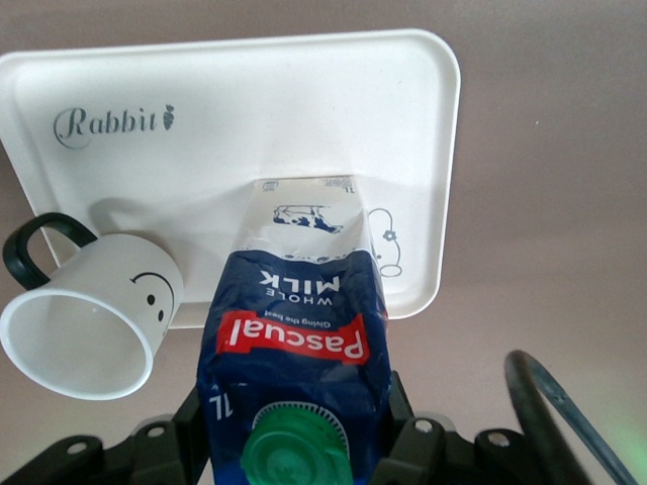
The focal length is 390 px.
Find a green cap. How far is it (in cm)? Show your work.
Location: (295, 453)
Opposite edges: (246, 444), (345, 444)
Apparent span = 345 - 246 = 99 px
Physical span ≈ 2.7 cm
Distance from the camera = focal length × physical span / apparent span = 390 × 2.7 / 99 = 10.6 cm
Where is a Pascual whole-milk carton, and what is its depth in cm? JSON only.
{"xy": [293, 343], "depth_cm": 11.7}
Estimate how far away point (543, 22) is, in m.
0.24
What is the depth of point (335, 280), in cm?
14.5
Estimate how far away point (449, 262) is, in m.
0.33
